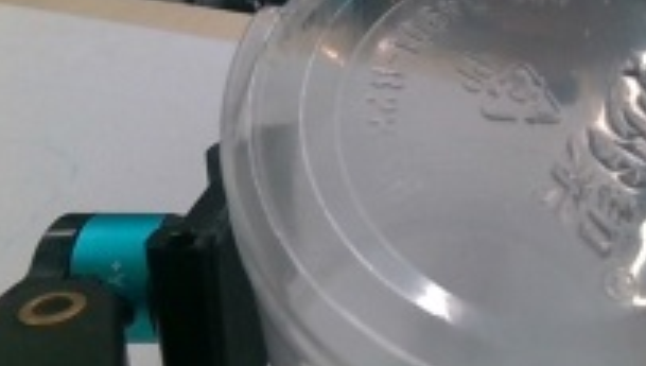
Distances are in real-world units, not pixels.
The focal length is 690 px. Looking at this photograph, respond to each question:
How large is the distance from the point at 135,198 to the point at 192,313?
314 millimetres

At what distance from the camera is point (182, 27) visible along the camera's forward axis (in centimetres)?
61.8

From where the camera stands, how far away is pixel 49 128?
1.443 ft

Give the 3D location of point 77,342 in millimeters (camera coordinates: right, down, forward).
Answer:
(-23, 15, 69)

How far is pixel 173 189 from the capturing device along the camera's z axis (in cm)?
39.4

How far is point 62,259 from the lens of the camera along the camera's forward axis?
3.51 inches

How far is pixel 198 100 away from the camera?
19.13 inches

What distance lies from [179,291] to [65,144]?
37.2cm

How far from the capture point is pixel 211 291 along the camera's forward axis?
0.267ft

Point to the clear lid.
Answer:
(552, 173)

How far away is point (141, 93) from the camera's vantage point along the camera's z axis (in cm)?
48.9

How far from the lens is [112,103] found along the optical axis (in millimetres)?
474

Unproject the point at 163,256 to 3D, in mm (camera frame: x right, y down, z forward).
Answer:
(-17, 8, 81)
